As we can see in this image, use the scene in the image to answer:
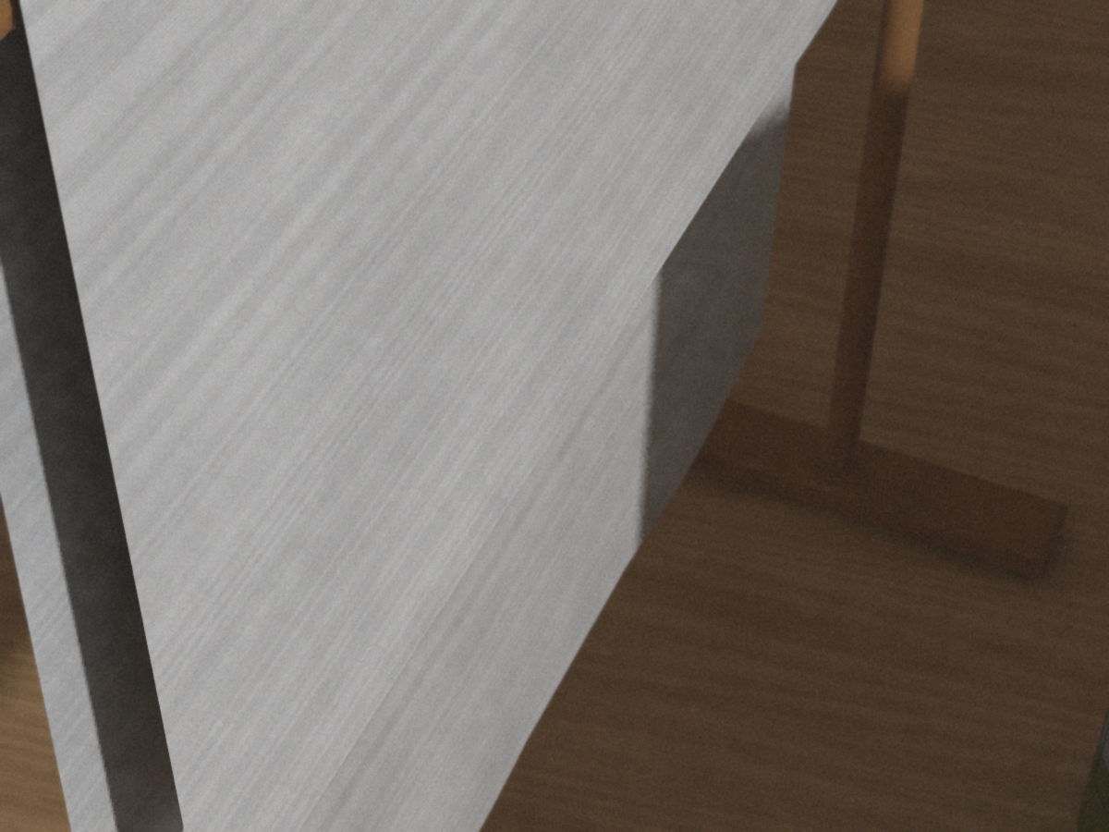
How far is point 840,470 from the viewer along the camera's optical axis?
0.813 meters

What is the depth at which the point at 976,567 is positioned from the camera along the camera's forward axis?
798 millimetres

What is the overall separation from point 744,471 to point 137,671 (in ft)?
1.590

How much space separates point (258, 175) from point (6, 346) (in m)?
0.039

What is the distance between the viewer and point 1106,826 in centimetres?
68.3

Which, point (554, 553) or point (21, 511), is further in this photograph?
point (554, 553)

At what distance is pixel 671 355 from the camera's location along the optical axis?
606 mm

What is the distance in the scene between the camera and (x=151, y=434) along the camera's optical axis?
29.0 centimetres

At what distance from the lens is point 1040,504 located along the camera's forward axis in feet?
2.637

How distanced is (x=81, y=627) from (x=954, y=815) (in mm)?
447

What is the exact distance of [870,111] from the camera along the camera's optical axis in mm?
709

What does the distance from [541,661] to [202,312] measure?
301 millimetres

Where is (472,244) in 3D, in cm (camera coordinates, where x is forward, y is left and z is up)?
(37.6, 1.3, 2.8)

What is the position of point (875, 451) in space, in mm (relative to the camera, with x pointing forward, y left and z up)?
(821, -115, -13)

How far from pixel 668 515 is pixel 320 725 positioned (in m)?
0.448

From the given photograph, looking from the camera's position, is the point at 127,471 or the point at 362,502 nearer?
the point at 127,471

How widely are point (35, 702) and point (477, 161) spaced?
0.436 m

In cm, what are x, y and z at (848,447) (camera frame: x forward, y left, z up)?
(80.5, -10.3, -1.1)

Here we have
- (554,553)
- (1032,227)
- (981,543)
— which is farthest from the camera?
(1032,227)

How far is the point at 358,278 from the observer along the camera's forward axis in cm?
33.7

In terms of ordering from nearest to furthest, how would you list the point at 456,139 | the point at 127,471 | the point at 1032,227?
1. the point at 127,471
2. the point at 456,139
3. the point at 1032,227

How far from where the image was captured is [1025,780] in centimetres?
73.3

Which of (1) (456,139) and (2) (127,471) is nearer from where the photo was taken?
(2) (127,471)
